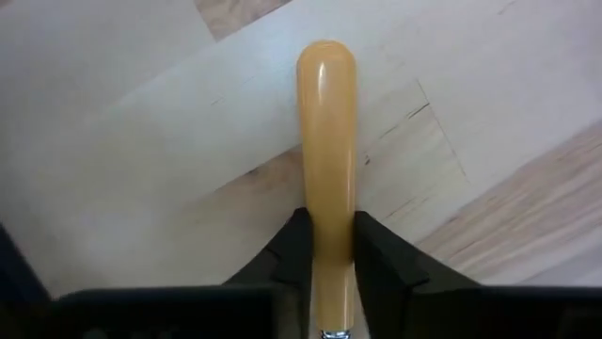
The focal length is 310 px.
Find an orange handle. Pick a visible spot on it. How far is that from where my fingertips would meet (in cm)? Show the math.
Where the fingertips would meet: pixel (332, 225), depth ~ 11.0 cm
Orange handle: pixel (326, 62), depth ~ 8.5 cm
Forward = object depth - fingertip depth = 8.5 - 11.0 = -2.5 cm
Right of the fingertips ~ -0.4 cm
Down from the fingertips ~ -5.0 cm
Straight-line distance = sqrt(forward**2 + right**2 + down**2) = sqrt((-2.5)**2 + (-0.4)**2 + (-5.0)**2) = 5.6 cm
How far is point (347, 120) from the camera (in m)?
0.088
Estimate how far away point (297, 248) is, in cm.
7.6
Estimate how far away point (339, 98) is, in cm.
8.7
